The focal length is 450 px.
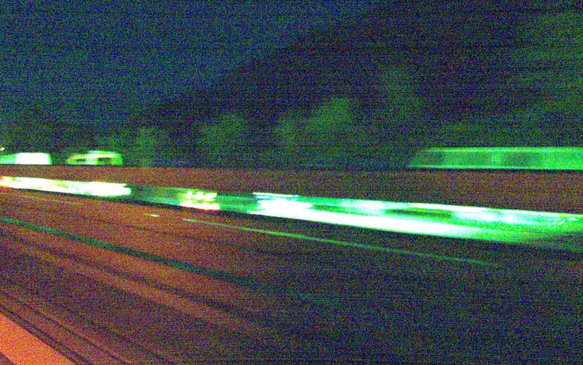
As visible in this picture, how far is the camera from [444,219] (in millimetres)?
3004

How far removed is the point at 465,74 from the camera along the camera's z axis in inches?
3073

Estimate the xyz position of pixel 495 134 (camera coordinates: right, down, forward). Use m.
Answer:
(10.83, -2.55, 24.48)

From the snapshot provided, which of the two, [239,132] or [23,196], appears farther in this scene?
[239,132]

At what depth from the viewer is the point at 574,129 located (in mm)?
25404

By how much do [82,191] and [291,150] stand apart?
28432 millimetres

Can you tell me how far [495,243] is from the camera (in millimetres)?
1844

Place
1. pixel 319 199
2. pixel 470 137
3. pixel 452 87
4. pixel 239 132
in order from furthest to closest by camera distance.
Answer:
pixel 452 87 > pixel 239 132 > pixel 470 137 > pixel 319 199

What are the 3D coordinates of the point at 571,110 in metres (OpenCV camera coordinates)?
(14.17, -3.58, 23.29)

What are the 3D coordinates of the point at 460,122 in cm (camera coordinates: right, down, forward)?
(1011, -351, 2738)

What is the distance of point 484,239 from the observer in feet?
6.26

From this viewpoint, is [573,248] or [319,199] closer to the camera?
[573,248]

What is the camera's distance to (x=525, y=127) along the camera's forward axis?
2474 centimetres

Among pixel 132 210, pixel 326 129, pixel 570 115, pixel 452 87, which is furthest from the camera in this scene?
pixel 452 87

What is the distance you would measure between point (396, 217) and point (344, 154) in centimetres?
2815

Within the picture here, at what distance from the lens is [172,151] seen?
152 feet

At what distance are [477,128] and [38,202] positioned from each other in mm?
23755

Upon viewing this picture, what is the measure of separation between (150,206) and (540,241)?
9716mm

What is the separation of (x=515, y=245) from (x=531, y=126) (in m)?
25.3

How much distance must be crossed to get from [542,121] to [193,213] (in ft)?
69.7

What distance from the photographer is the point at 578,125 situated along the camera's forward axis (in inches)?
909

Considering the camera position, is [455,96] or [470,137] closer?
[470,137]

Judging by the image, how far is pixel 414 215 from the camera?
2.18 m
